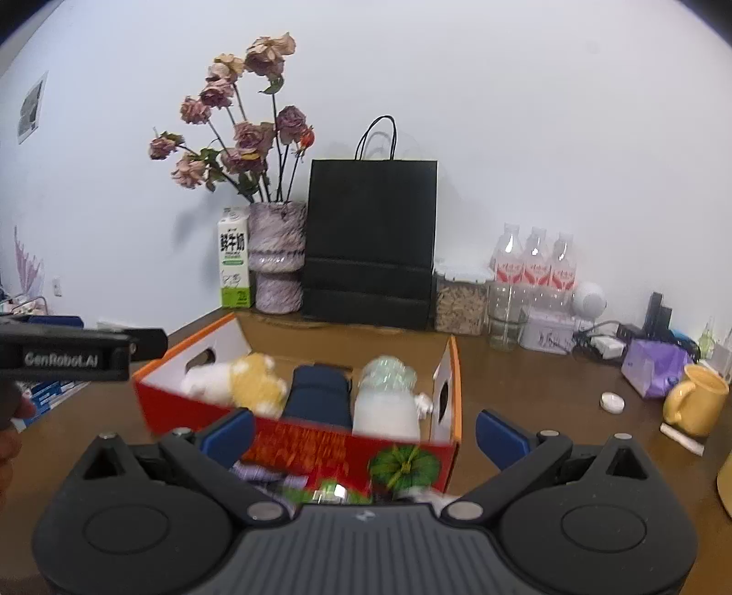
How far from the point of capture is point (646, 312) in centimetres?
62.4

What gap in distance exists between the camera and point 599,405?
15.98 inches

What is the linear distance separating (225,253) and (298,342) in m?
0.363

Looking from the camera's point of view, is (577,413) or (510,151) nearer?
(577,413)

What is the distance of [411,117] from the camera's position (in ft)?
2.029

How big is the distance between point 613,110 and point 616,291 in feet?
1.403

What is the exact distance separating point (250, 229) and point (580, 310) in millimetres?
716

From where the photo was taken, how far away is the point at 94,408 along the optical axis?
13.41 inches

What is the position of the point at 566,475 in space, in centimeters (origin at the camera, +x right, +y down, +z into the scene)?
(5.5, 4.0, 7.6)

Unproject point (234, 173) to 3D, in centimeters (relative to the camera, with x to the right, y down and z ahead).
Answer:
(-29.1, -34.3, 64.9)

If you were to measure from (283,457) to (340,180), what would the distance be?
1.687 ft

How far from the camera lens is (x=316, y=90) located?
635 millimetres

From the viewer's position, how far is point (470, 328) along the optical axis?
64.1cm

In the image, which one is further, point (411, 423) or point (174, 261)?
point (174, 261)

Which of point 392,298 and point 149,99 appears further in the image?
point 149,99

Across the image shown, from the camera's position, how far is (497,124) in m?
0.581

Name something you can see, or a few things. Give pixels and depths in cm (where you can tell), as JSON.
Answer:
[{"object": "white container", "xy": [387, 409], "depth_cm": 33.4}, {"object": "yellow mug", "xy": [692, 398]}, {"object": "dark blue pouch", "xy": [317, 393], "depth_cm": 36.2}]

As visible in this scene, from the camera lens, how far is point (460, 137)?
61.1 centimetres
